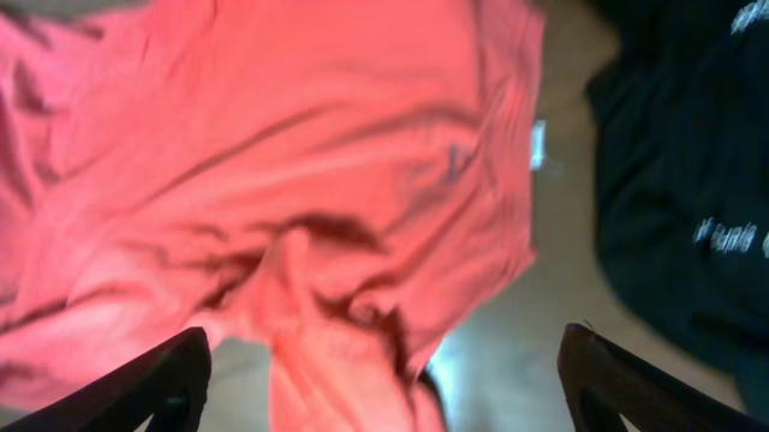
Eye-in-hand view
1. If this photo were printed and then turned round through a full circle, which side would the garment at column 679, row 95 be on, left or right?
Right
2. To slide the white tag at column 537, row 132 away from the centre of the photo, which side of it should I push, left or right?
Left
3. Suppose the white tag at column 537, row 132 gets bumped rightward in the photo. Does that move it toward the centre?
No
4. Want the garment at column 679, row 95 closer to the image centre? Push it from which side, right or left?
Right
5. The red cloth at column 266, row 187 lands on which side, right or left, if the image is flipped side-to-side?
Right
